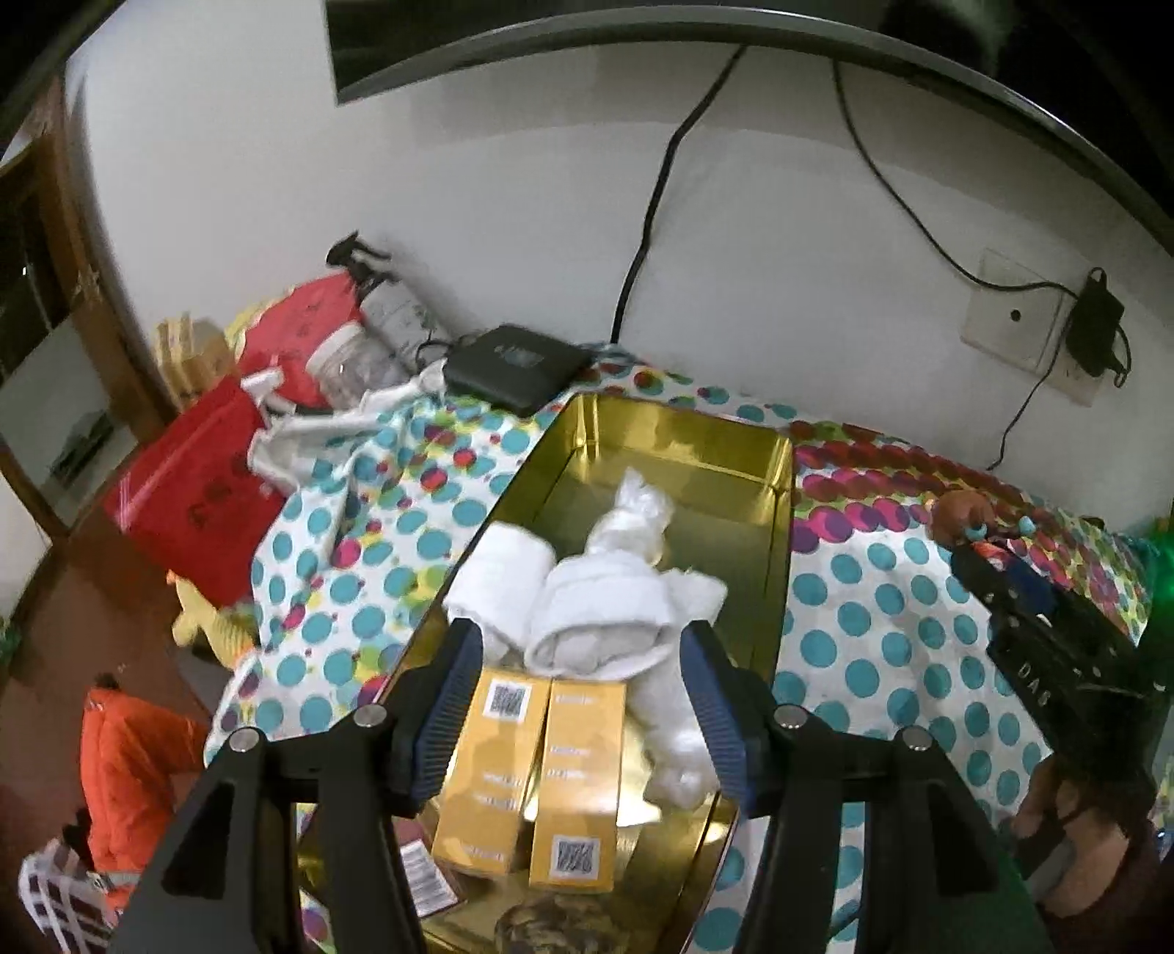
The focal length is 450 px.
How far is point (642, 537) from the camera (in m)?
0.229
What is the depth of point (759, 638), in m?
0.213
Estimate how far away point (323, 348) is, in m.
0.350
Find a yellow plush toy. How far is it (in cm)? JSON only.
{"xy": [230, 641], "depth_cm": 34.5}
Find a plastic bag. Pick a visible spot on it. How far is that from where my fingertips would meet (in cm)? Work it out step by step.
Where the fingertips would meet: pixel (578, 624), depth ≈ 13.1 cm
Plastic bag: pixel (633, 525), depth ≈ 23.2 cm
Ahead = object depth − fingertip depth = 23.2 − 13.1 = 10.1 cm
Right of the fingertips ≈ 2.8 cm
Down from the fingertips ≈ -2.5 cm
Straight-line distance = √(ahead² + right² + down²) = √(10.1² + 2.8² + (-2.5)²) = 10.8 cm
